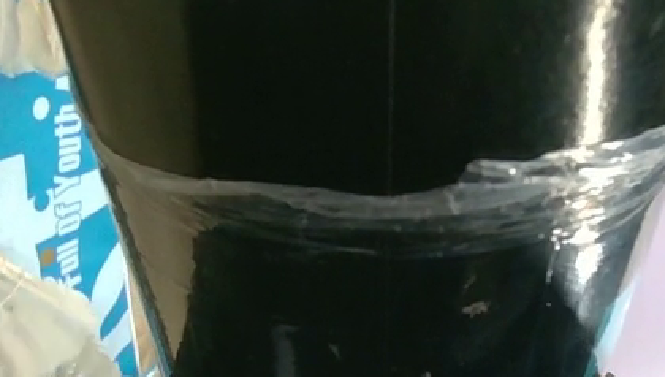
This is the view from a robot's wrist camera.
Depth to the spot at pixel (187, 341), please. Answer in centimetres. 8.5
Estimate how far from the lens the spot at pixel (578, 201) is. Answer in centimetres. 6.8
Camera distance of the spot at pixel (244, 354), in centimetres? 8.0
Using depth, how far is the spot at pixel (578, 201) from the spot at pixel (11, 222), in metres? 0.371
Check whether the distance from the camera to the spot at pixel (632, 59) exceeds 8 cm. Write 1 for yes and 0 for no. 0
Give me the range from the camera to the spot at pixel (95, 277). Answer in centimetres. 45.7
